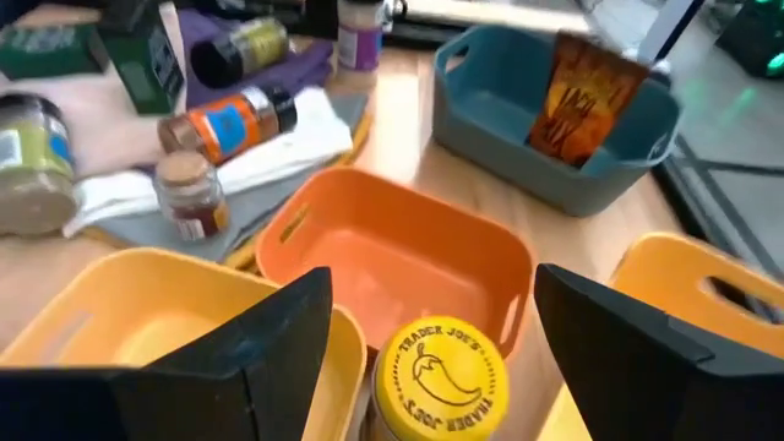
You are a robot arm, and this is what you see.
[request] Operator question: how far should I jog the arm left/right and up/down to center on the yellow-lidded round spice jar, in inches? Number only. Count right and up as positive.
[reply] (0.3, -1.9)
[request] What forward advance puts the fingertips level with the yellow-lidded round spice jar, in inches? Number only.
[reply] 0.9
